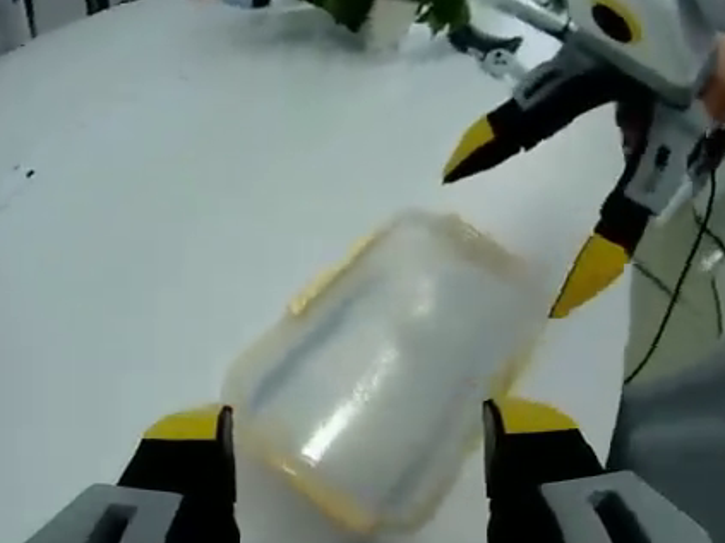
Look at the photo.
How far do you reckon point column 643, row 305 is from point column 249, row 86, in meters? Answer: 2.071 m.
What's the range from the camera to point column 643, row 305, in meters? Answer: 1.538 m.
Report the depth value at point column 384, row 355. I need it in meters. Answer: 0.245 m.
Say the depth of point column 520, row 184. I need it in meters. Answer: 0.403 m.
Estimate the camera's range to point column 184, row 71. I need it in meters. Answer: 0.405 m.
